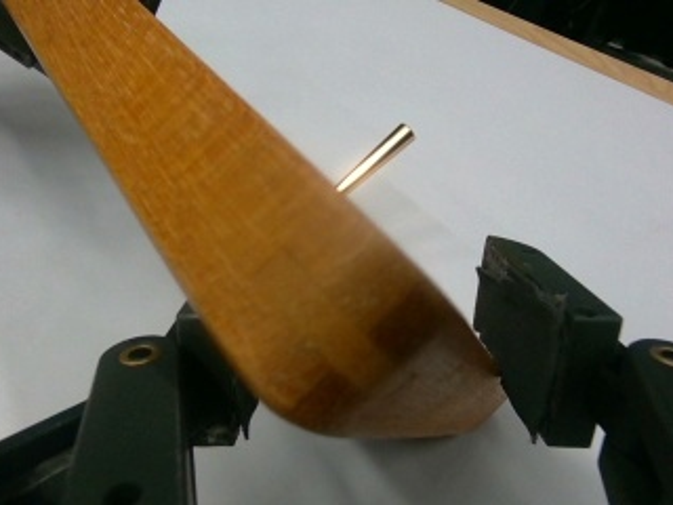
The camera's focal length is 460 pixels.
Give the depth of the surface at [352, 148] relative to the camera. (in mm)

Its depth is about 240mm.

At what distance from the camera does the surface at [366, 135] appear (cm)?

The surface at [366, 135] sits about 24.9cm away.

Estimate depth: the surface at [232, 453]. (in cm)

Maybe 13.2cm.

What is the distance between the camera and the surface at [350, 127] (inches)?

Somewhere near 10.0in.

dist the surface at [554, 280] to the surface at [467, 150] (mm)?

Close to 178mm.

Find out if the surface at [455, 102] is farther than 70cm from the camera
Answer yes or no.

No.

